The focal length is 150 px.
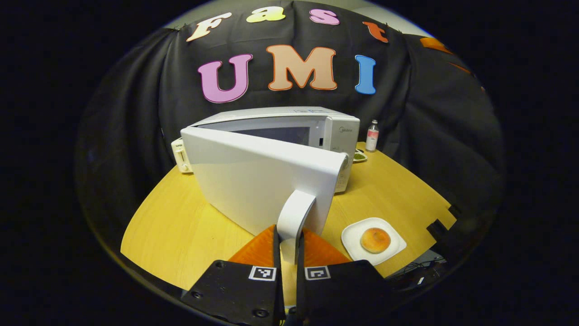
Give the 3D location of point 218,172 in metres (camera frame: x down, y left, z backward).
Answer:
(0.012, 0.107, -0.200)

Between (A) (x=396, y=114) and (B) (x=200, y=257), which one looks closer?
(B) (x=200, y=257)

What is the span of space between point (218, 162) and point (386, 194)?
0.48m

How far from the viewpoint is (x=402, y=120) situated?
2.280 feet

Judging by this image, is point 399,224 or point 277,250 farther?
point 399,224

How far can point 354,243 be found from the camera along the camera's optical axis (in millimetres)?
244

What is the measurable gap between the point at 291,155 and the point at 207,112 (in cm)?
75.3

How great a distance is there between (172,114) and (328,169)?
0.92 meters

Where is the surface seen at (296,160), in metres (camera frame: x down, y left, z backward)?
(-0.004, -0.006, -0.111)

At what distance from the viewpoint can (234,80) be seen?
565 millimetres

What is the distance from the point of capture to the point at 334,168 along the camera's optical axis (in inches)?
3.93

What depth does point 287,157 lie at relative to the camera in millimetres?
115

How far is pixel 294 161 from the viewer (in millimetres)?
112

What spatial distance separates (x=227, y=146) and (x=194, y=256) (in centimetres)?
29.3

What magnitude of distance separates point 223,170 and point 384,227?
376 mm

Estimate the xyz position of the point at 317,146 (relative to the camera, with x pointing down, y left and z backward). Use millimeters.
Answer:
(-55, -70, -355)

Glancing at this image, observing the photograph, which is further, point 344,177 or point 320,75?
point 320,75

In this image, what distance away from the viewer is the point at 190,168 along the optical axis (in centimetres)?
51.2

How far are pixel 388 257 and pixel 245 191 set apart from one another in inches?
12.81

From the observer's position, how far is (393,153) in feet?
2.70

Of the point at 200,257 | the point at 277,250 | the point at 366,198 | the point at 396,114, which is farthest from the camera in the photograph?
the point at 396,114

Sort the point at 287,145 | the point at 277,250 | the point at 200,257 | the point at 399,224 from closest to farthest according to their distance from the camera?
the point at 277,250
the point at 287,145
the point at 200,257
the point at 399,224

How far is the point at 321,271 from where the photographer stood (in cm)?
6.0
